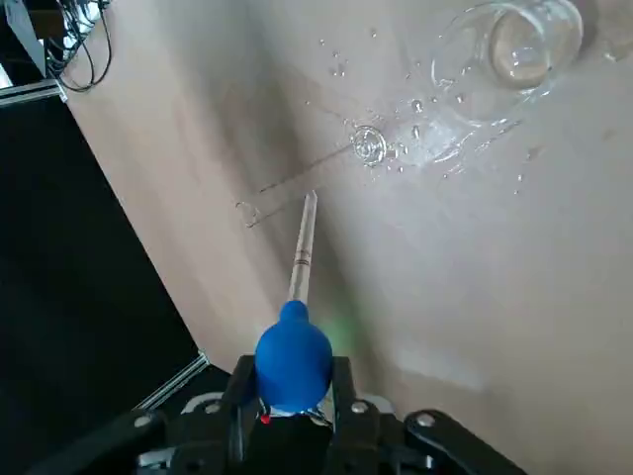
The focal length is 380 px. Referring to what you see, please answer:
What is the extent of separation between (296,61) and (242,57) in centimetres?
12.7

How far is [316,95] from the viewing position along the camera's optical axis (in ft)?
1.915

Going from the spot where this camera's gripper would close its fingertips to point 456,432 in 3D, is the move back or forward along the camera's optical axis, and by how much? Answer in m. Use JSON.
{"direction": "back", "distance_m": 0.060}

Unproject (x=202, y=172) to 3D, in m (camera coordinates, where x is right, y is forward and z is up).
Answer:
(-0.279, 0.923, 0.160)

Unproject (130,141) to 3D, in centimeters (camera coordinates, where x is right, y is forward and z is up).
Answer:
(-55.1, 111.7, 28.8)

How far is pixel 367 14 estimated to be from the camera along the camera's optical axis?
0.471 m

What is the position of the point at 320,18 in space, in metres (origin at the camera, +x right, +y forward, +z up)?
(0.004, 0.517, 0.300)

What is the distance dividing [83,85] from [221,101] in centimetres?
68.5

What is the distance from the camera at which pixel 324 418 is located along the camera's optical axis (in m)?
1.055

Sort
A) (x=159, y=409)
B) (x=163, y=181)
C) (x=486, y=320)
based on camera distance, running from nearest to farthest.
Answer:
(x=486, y=320), (x=163, y=181), (x=159, y=409)

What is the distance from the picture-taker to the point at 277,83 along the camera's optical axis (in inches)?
24.64

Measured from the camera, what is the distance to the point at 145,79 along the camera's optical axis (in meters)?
0.896

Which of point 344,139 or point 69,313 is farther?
point 69,313

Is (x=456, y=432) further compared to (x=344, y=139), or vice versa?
(x=344, y=139)

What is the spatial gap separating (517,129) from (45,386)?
1563 mm

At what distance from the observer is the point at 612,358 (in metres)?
0.469

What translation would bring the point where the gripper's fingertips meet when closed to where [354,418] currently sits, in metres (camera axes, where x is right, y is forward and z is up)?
(0.018, -0.053, 0.006)

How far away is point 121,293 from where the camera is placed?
1454 millimetres

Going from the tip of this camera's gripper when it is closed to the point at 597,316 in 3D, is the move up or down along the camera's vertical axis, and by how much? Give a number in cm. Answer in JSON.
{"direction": "down", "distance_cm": 3.8}

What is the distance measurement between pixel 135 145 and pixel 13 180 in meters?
0.484

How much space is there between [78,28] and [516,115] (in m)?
1.105

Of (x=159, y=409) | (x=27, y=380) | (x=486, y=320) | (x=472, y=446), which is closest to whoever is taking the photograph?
(x=472, y=446)

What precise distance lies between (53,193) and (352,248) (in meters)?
1.162

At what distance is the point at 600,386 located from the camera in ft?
1.631

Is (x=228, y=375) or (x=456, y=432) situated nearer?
(x=456, y=432)

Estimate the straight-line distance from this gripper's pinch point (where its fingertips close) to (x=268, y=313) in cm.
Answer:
90.7

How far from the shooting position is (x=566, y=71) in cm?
36.7
